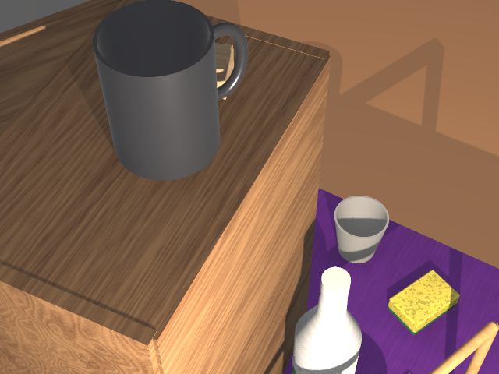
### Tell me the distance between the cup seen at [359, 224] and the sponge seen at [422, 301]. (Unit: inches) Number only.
6.2

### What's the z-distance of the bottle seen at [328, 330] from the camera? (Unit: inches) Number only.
32.4

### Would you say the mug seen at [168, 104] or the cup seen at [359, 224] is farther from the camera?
cup

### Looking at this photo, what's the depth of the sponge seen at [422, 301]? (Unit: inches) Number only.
42.4

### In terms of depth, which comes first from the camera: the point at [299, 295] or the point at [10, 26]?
point at [299, 295]

